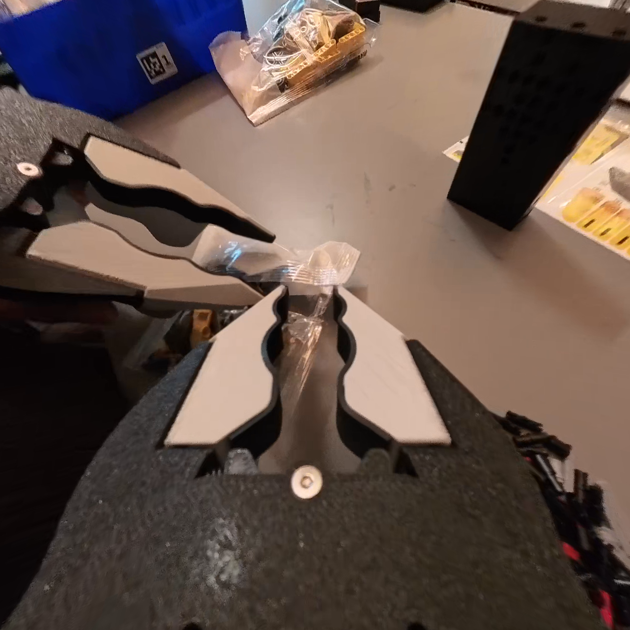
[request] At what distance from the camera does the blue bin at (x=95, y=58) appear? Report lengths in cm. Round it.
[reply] 30 cm
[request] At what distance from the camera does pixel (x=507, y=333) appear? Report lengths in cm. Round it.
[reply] 17 cm
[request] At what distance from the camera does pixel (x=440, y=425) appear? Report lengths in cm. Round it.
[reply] 7 cm
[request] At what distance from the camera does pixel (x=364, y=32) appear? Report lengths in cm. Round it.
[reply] 32 cm
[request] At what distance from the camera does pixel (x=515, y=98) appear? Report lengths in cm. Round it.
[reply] 15 cm
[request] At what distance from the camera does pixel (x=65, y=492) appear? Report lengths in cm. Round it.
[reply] 12 cm
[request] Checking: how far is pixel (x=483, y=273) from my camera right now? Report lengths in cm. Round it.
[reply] 19 cm
